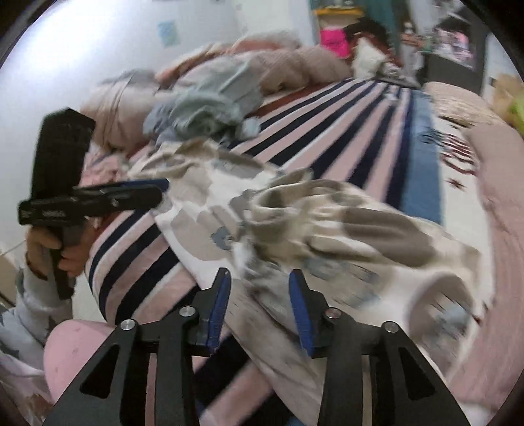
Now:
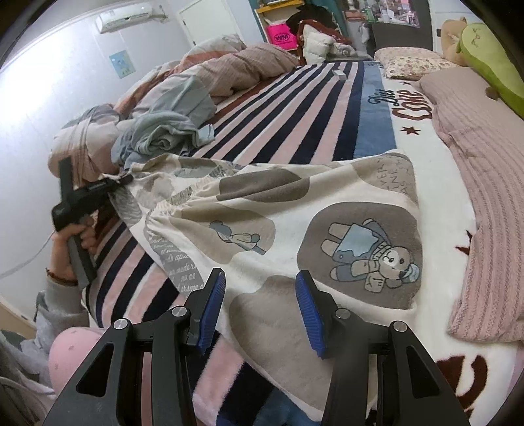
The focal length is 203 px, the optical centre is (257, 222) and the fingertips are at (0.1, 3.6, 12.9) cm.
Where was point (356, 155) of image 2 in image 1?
[404, 197]
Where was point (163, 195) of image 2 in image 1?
[200, 188]
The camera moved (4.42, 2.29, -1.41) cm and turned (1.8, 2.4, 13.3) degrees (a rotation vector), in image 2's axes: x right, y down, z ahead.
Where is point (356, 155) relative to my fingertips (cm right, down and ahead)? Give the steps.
Match in image 1: (404, 197)
Lens distortion: too large to triangulate
Depth by eye: about 25.3 cm
Right of the camera: about 14.3 cm
Down from the camera: about -9.7 cm
Offset = (right, down, depth) - fingertips = (14.3, -9.7, 25.3) - (0.1, 3.6, 12.9) = (14.2, -13.3, 12.4) cm
Would closing now pinch that exact spot? no
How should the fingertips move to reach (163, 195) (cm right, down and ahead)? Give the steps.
Match in image 1: (200, 188)
Lens distortion: too large to triangulate
Depth by eye: about 30.9 cm
Right of the camera: about -15.5 cm
Down from the camera: about -4.5 cm
Offset = (right, down, depth) - fingertips = (-15.5, -4.5, 30.9) - (0.1, 3.6, 12.9) = (-15.6, -8.1, 18.0) cm
Would closing now pinch that exact spot? no
